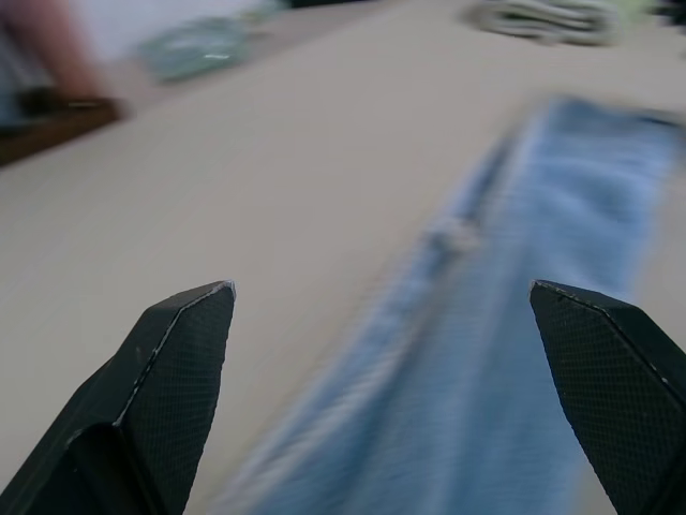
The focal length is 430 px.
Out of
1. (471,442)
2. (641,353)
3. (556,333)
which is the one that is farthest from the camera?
(471,442)

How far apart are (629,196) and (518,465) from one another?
0.198 metres

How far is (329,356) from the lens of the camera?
193 mm

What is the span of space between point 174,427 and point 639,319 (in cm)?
8.0

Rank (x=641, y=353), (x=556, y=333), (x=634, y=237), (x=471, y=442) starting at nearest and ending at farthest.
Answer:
(x=641, y=353) < (x=556, y=333) < (x=471, y=442) < (x=634, y=237)

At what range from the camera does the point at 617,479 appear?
6.9 centimetres

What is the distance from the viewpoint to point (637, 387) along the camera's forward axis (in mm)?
64

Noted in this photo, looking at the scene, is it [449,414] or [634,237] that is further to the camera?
[634,237]

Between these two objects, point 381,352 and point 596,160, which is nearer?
point 381,352

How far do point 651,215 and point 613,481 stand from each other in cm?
23.9

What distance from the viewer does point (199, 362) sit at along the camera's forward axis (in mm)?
79

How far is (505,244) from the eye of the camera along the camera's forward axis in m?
0.237

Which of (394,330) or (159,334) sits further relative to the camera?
(394,330)

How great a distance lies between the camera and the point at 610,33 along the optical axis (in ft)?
1.568

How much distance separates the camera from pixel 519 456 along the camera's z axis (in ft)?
0.492

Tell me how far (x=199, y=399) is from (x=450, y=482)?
0.103m

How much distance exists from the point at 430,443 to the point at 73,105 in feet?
1.406

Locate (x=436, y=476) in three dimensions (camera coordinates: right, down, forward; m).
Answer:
(0.032, 0.075, 0.145)

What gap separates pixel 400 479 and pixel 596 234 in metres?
0.175

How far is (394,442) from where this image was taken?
157mm

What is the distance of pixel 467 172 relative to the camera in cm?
29.9

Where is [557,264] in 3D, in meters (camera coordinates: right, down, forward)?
(0.111, 0.002, 0.219)

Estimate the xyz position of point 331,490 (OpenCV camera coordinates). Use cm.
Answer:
(-0.4, 8.1, 14.7)
